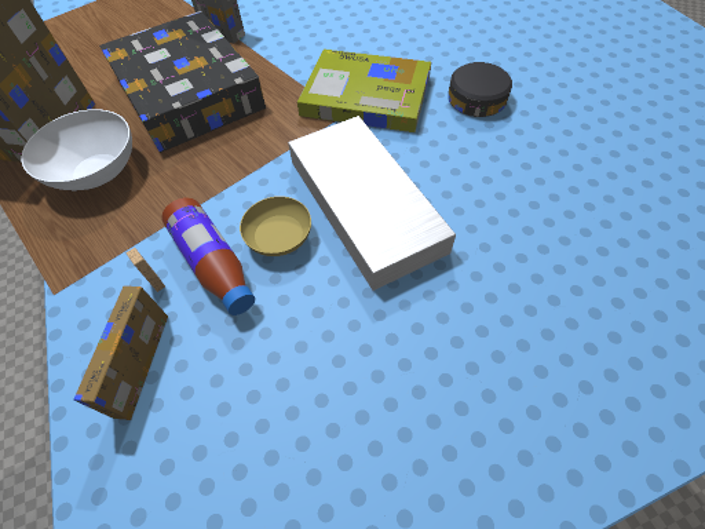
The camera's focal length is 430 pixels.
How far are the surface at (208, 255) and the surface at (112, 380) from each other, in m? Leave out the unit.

0.144

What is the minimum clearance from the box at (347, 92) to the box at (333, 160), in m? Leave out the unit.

0.025

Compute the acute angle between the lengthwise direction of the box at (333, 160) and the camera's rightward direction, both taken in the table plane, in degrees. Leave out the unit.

62

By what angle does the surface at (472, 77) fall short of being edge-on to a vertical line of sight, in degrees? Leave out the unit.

90

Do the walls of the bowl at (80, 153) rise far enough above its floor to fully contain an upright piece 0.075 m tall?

No

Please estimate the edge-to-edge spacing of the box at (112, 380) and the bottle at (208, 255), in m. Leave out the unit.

0.045

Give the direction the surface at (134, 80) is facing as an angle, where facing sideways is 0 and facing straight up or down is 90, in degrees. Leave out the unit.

90

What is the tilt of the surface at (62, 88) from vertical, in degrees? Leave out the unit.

0

